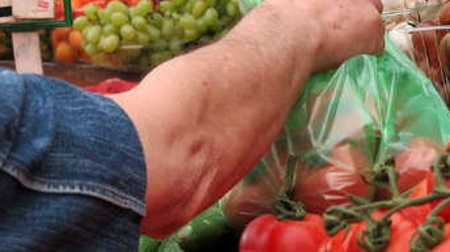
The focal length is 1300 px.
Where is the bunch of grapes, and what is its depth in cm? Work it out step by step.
Pixel: (158, 24)
Edge pixels: (83, 46), (238, 1)
Span in pixels = √((238 - 83)² + (46 - 1)²) = 161 px
Physical span ≈ 22.4 cm
Distance = focal length × physical span / span in pixels = 1300 × 22.4 / 161 = 180.9 cm
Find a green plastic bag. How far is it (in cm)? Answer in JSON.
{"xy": [340, 118], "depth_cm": 112.2}
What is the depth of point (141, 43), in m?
1.779
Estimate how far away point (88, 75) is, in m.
1.793
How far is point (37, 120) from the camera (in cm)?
83.6
